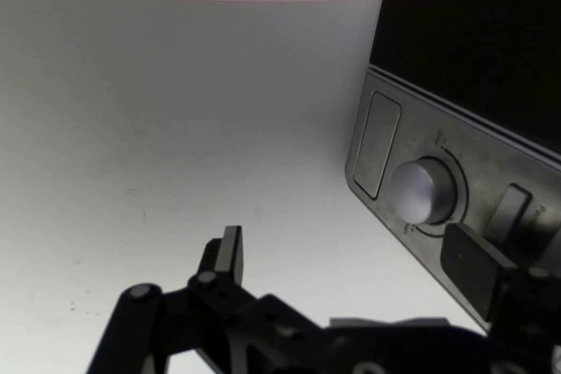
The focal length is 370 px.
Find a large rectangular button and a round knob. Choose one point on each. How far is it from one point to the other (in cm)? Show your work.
Large rectangular button: pixel (377, 145), depth ~ 21.2 cm
Round knob: pixel (416, 193), depth ~ 17.0 cm
Difference across the image ~ 2.8 cm
Depth difference = 21.2 - 17.0 = 4.2 cm
Total distance = sqrt(difference across the image**2 + depth difference**2) = sqrt(2.8**2 + 4.2**2) = 5.0 cm
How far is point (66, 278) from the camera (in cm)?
23.9
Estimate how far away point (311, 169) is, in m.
0.26
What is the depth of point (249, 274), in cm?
29.3
